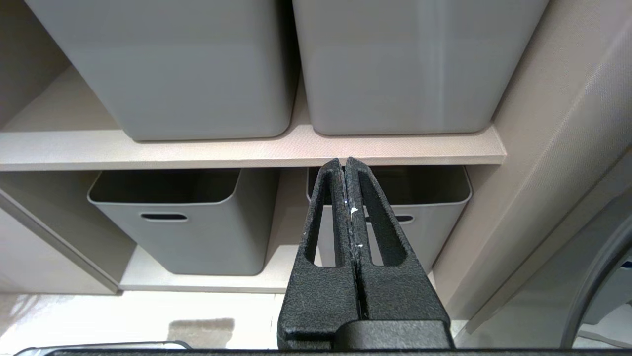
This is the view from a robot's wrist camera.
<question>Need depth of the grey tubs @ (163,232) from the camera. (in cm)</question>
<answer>57.2</answer>
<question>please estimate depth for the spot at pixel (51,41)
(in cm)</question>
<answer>55.9</answer>
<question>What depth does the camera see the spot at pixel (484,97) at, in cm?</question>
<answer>35.9</answer>
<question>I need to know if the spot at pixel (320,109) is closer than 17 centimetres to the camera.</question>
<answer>nope</answer>
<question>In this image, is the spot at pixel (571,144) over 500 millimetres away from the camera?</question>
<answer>nope</answer>
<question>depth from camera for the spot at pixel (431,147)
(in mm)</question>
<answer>401</answer>
